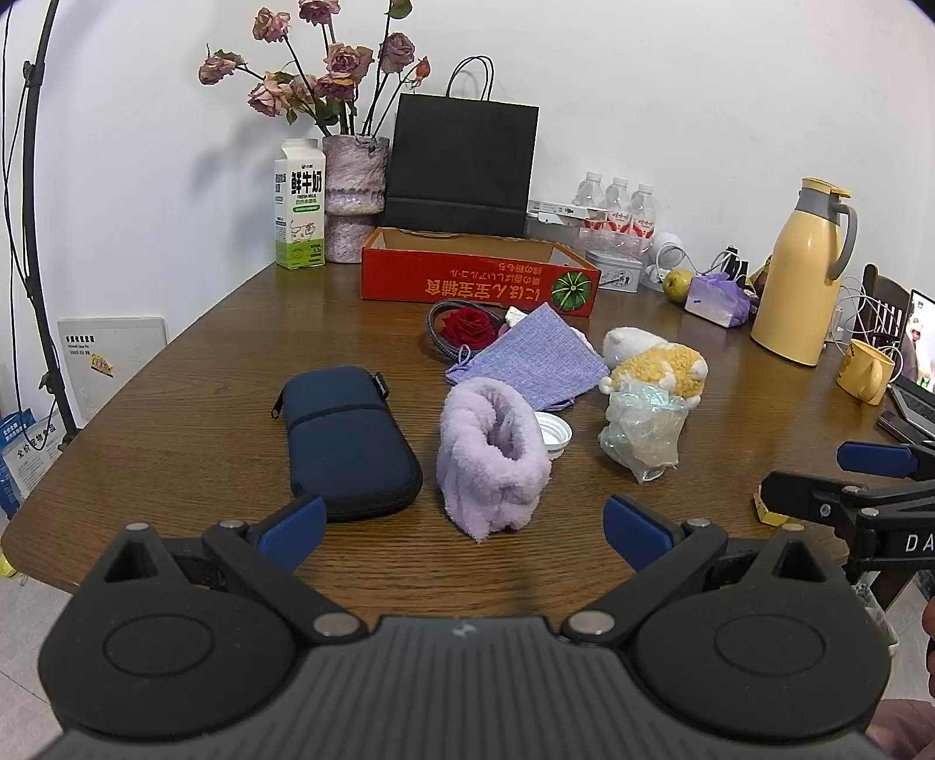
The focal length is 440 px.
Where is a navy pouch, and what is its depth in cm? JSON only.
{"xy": [352, 455], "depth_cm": 23.5}
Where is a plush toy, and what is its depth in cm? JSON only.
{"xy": [676, 368], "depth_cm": 34.5}
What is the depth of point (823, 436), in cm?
36.4
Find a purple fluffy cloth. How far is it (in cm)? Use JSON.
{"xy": [495, 465], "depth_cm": 20.3}
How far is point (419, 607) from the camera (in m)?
0.182
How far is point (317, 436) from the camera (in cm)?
24.6
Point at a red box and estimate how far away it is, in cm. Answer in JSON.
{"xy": [426, 268], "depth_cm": 55.2}
